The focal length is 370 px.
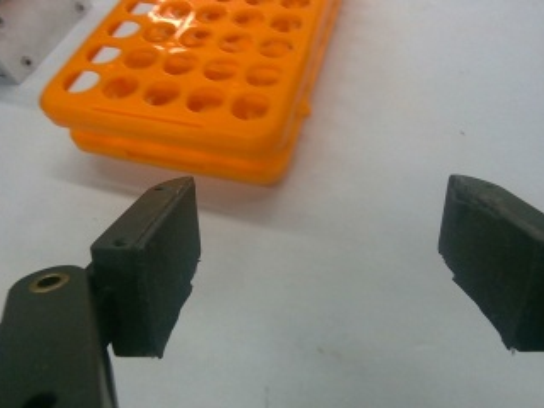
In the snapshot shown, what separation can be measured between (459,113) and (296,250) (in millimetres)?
141

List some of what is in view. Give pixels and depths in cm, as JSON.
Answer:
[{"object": "orange rack", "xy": [196, 77], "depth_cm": 18.5}]

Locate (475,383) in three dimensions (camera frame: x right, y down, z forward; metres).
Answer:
(0.084, 0.074, 0.146)

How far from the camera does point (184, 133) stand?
17.0 cm

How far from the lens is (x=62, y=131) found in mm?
243

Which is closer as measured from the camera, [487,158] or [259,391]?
[259,391]

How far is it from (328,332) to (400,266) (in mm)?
48

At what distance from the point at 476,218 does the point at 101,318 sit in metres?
0.082

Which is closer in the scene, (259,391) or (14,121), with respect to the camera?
(259,391)

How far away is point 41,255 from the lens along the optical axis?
0.638 ft

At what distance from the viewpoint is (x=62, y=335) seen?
0.189 ft

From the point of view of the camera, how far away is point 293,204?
0.200 metres

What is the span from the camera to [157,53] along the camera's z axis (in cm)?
19.8

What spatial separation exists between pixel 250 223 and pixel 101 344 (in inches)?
5.46

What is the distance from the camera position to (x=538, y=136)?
0.212 metres

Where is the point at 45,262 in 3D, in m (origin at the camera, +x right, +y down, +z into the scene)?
(-0.114, 0.030, 0.192)

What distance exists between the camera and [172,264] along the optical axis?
0.278 feet

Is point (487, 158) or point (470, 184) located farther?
point (487, 158)
